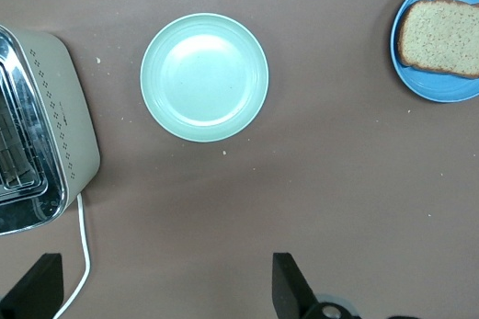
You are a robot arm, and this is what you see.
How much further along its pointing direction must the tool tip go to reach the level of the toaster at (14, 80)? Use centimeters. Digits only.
24

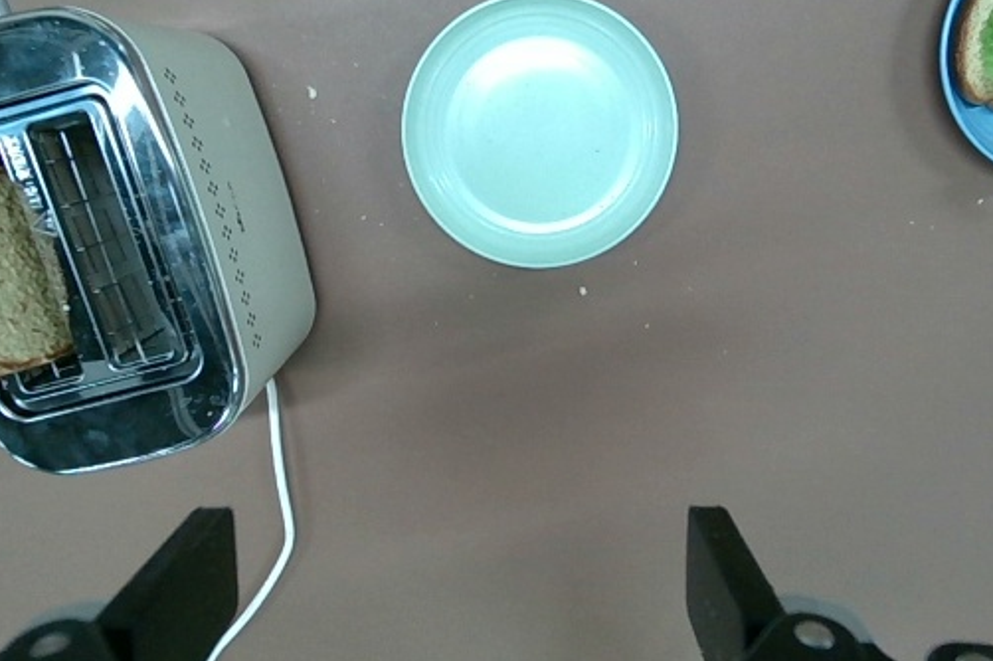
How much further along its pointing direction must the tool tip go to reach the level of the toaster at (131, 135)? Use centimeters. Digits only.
24

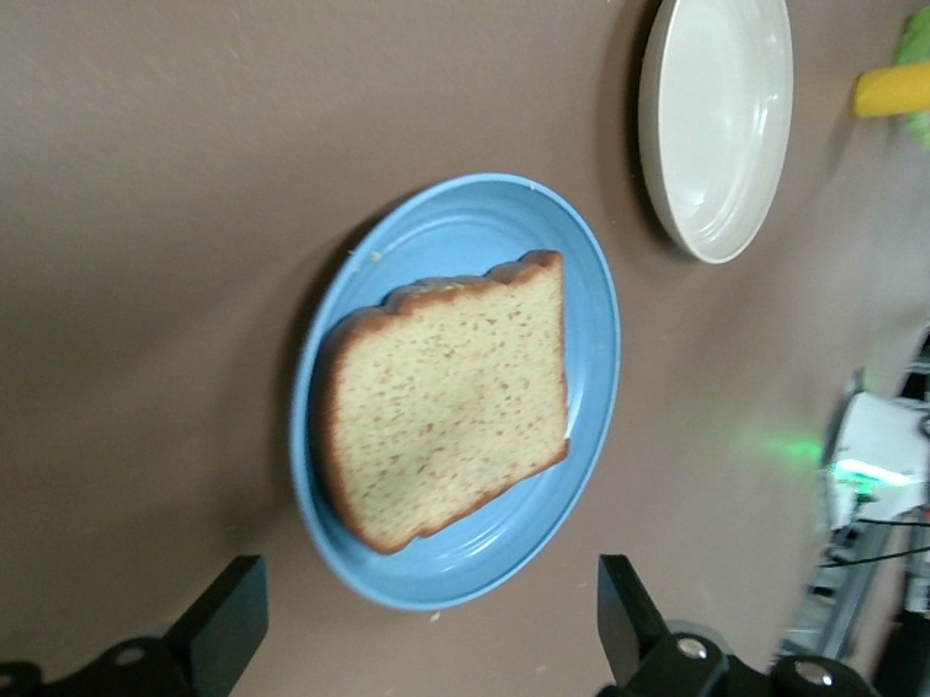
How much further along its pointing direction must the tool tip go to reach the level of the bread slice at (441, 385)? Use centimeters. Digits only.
9

